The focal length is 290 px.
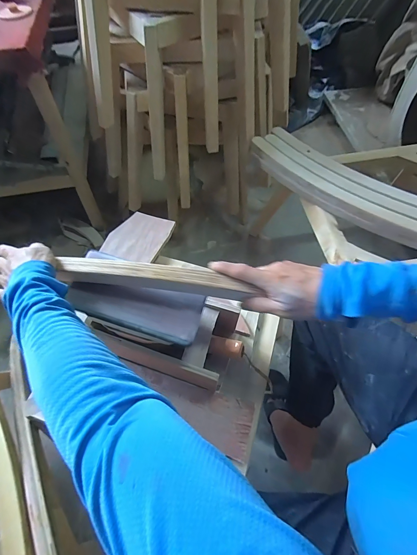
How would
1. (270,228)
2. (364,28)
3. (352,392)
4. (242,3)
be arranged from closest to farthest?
(352,392) < (242,3) < (270,228) < (364,28)

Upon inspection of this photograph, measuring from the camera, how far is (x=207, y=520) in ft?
0.449

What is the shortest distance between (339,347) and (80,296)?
0.485 metres

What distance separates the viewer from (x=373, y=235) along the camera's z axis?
0.798 metres

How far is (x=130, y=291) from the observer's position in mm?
445

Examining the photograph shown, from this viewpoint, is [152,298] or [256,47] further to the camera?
[256,47]

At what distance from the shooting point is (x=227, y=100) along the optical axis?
3.040 feet

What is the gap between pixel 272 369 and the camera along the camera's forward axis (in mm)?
953

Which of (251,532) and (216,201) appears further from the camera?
(216,201)

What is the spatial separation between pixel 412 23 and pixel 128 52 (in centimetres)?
127.3

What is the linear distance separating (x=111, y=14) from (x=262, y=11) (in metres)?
0.430

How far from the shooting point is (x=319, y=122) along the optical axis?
5.672 feet

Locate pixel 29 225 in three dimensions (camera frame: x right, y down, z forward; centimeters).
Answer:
(-87.2, -25.0, 134.5)

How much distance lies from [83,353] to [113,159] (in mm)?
948

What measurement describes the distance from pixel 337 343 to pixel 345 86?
189.9cm

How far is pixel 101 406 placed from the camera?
0.210m

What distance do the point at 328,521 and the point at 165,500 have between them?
0.360 metres

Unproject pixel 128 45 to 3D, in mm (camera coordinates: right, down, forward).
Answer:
(-221, -623, 793)

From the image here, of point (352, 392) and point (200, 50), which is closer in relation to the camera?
point (352, 392)

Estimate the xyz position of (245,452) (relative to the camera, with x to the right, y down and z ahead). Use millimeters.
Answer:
(63, 310, 498)

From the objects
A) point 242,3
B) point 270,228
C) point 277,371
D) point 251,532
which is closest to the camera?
point 251,532

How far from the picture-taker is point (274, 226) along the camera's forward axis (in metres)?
1.272

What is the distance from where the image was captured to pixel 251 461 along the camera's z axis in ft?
2.753
